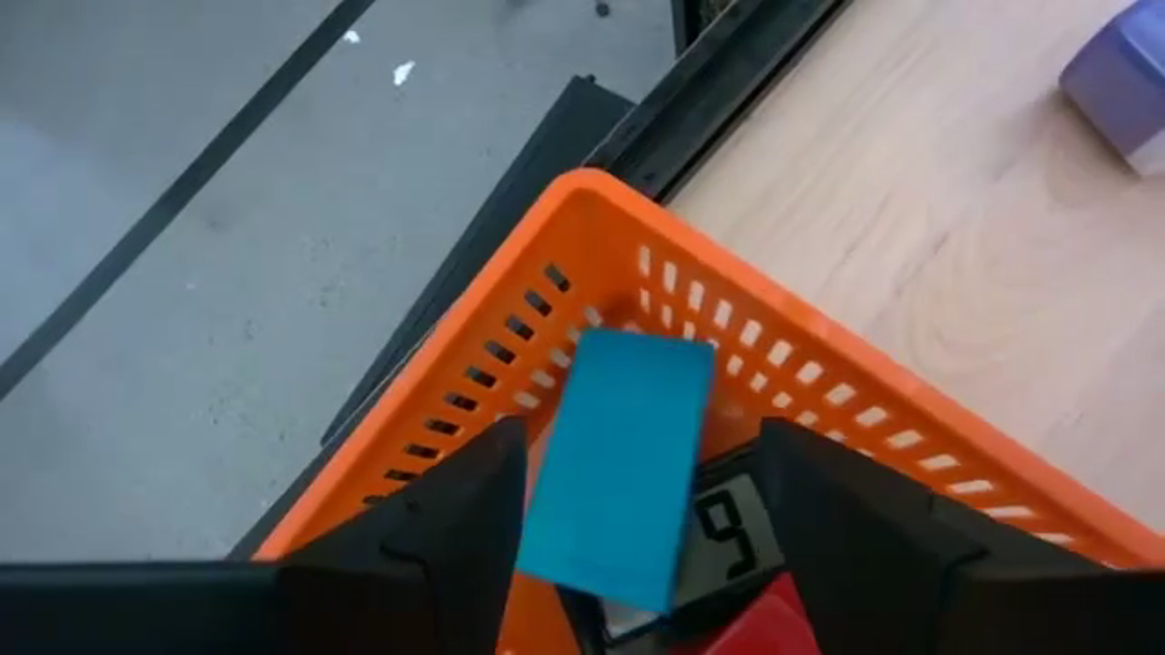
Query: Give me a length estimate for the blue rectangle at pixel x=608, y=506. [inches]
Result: 2.2 inches
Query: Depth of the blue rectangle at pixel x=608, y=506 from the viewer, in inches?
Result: 5.0 inches
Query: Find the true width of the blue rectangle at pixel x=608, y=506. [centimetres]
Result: 3.2 centimetres
